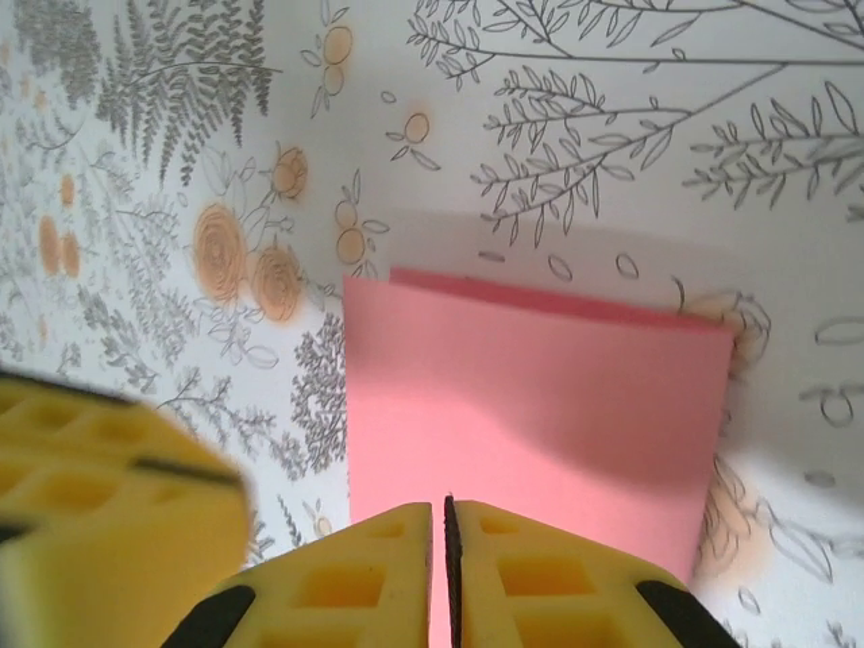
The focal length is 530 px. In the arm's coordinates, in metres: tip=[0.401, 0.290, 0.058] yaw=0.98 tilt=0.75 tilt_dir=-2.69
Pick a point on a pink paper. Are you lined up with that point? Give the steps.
Pink paper: at (562, 411)
Where the gripper would land if it went straight down: (535, 468)
Offset right in the image ≈ 0.007 m
Offset up in the image ≈ 0.014 m
Image right, in the arm's axes = (cos(yaw), sin(yaw)) = (cos(0.98), sin(0.98)) = (0.557, 0.830)
Image up, in the arm's axes = (-sin(yaw), cos(yaw)) = (-0.830, 0.557)
Move = offset right × image right + offset up × image up = 0.007 × (0.557, 0.830) + 0.014 × (-0.830, 0.557) = (-0.008, 0.014) m
Target = tip + move = (0.401, 0.290) + (-0.008, 0.014) = (0.393, 0.304) m
Distance to move = √((-0.008)² + 0.014²) = 0.016 m
Lined up (within 0.02 m)? 0.016 < 0.02, so yes
